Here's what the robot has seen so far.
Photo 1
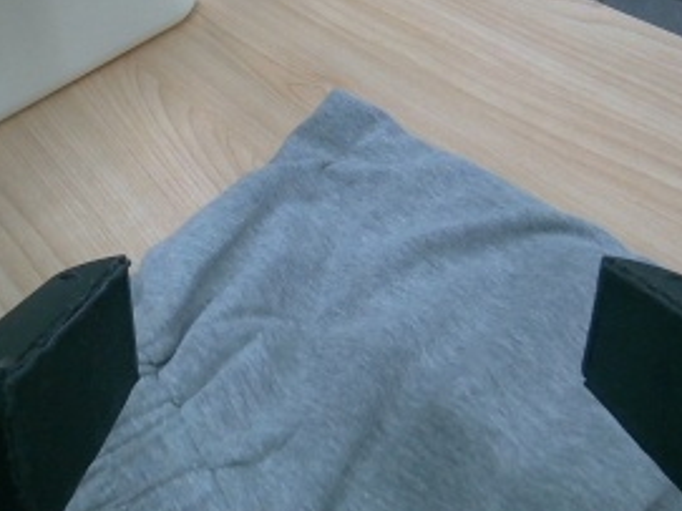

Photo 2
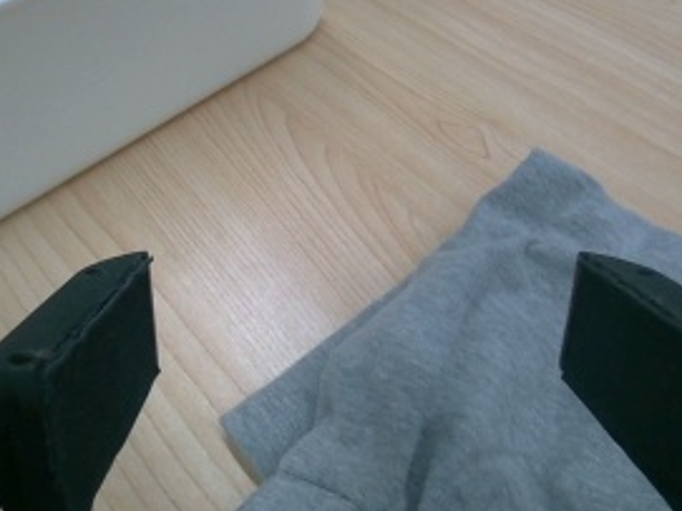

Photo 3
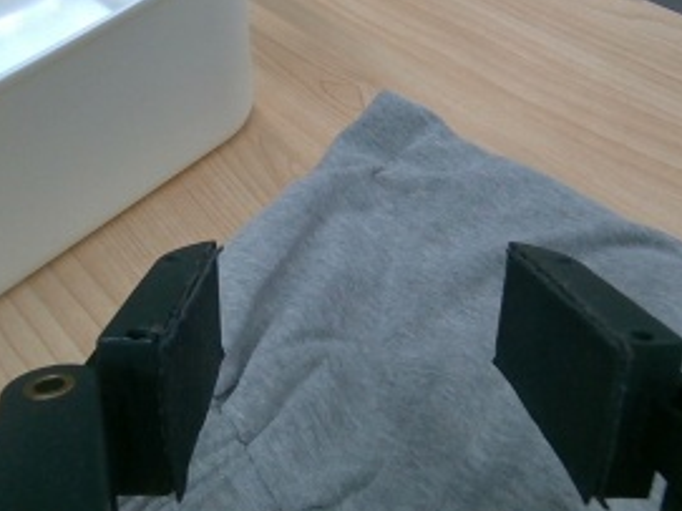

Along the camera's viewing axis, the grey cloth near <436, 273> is 0.19 m out.
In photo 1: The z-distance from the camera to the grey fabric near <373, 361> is 0.17 m.
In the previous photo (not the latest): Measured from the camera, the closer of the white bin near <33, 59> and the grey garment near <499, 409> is the grey garment.
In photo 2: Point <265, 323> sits 0.21 m from the camera.
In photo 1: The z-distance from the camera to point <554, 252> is 0.19 m.
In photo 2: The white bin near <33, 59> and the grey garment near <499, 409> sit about 0.20 m from each other.
